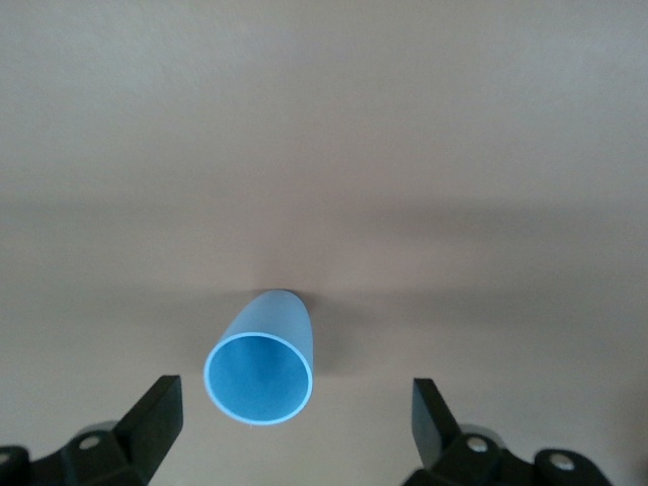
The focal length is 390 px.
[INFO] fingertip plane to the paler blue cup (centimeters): 16
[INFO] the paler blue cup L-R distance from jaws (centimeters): left: 5
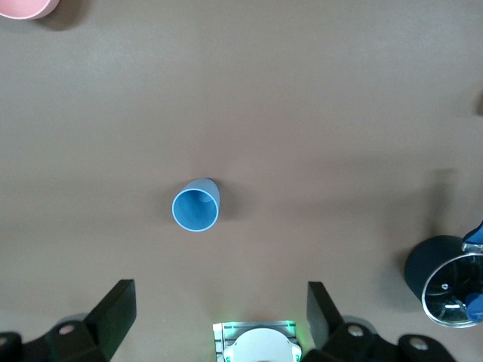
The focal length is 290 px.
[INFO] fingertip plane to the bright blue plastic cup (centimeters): 42
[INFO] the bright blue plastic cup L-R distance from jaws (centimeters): left: 8
